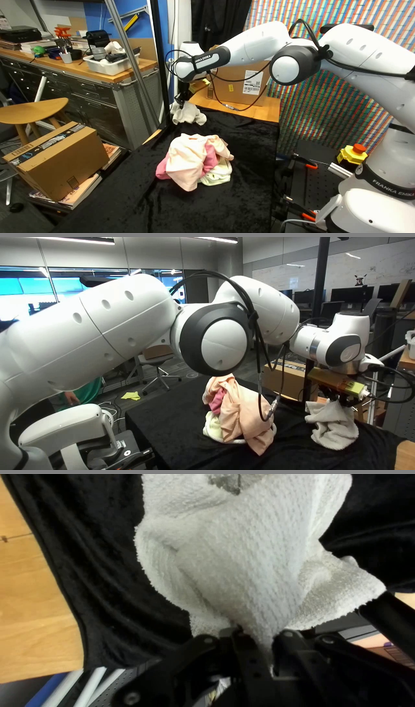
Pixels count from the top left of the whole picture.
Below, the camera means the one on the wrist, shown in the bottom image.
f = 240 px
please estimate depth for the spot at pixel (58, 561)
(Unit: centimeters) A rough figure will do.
20 cm
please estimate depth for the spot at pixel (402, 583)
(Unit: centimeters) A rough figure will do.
21 cm
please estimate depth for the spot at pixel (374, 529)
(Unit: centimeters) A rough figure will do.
20 cm
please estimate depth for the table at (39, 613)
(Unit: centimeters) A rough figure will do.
23 cm
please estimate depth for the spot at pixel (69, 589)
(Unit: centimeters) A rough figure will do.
21 cm
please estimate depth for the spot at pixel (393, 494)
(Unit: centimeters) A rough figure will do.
19 cm
